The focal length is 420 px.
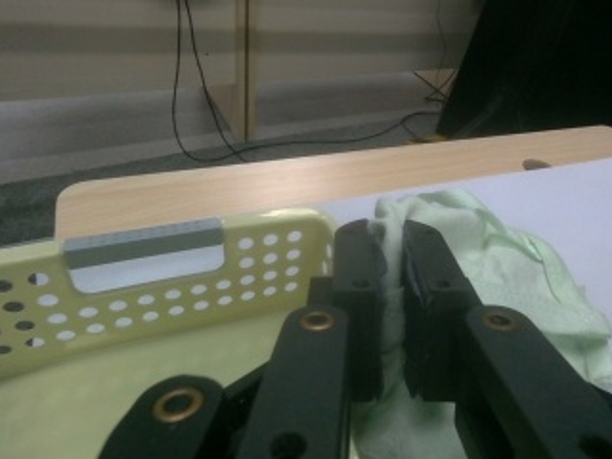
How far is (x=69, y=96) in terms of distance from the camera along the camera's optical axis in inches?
49.35

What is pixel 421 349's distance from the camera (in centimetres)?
7.5

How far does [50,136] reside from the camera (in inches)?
57.67

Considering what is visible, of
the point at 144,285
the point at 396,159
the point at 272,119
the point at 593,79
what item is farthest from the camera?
the point at 272,119

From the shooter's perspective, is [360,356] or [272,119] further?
[272,119]

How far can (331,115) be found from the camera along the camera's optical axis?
6.077 feet

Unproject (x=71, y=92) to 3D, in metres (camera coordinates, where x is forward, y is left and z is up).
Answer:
(1.246, 0.664, 0.390)

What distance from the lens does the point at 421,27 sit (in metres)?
1.574

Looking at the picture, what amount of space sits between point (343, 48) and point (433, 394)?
1.600 m

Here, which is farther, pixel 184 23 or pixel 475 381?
pixel 184 23

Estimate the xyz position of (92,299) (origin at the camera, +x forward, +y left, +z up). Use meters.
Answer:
(0.241, 0.117, -0.039)

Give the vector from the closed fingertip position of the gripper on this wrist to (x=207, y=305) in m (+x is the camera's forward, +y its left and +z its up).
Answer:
(0.161, 0.083, -0.041)

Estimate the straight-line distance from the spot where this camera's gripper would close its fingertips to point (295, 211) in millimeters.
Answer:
147

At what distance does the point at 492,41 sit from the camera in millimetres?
1338

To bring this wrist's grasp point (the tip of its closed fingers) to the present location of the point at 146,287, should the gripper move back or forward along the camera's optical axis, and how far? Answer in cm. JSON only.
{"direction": "forward", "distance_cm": 13.6}

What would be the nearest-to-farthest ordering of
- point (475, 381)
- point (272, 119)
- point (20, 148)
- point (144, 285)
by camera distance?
point (475, 381)
point (144, 285)
point (20, 148)
point (272, 119)

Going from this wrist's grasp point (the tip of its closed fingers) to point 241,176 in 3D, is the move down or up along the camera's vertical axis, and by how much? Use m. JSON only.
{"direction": "up", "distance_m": 0.062}

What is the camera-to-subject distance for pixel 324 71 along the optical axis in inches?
61.09

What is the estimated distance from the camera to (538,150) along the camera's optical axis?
0.556 meters

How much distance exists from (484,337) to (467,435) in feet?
0.067

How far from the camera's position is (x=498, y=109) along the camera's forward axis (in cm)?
147.8

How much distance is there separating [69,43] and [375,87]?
134.4 centimetres

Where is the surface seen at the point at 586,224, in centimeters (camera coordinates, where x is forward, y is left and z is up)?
(41.3, -29.7, 0.5)

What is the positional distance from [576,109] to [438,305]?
1.503 m

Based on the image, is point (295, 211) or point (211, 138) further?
point (211, 138)

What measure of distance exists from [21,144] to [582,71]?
180.1 centimetres

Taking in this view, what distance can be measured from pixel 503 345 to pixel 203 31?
141.3cm
